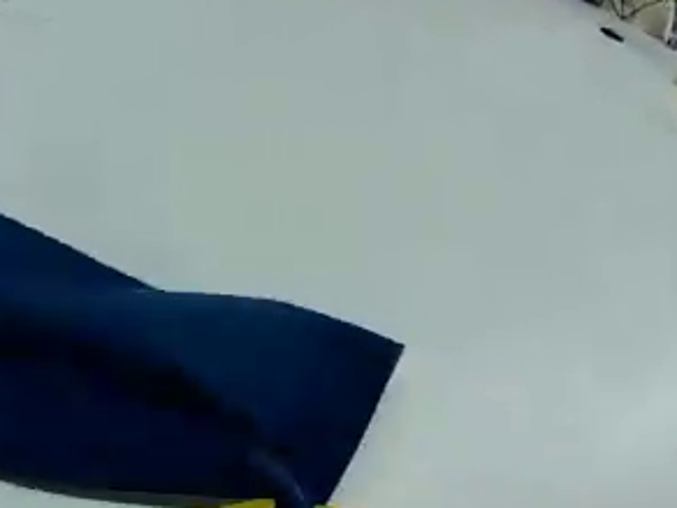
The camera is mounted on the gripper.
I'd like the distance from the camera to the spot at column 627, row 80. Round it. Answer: Roughly 18 in.
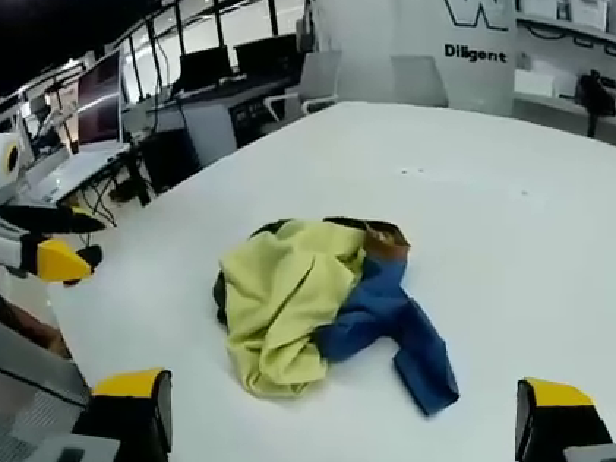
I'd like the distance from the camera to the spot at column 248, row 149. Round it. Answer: Roughly 32 in.
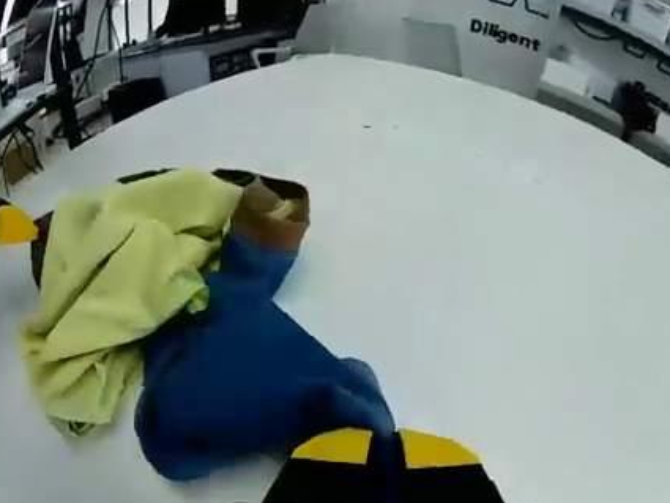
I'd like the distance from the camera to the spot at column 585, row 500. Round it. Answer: Roughly 4 in.
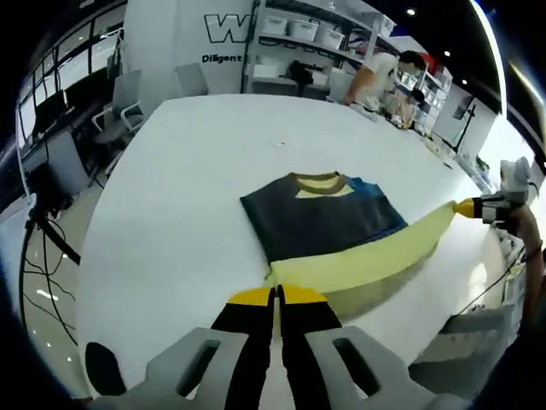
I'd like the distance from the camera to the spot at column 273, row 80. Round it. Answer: Roughly 65 in.
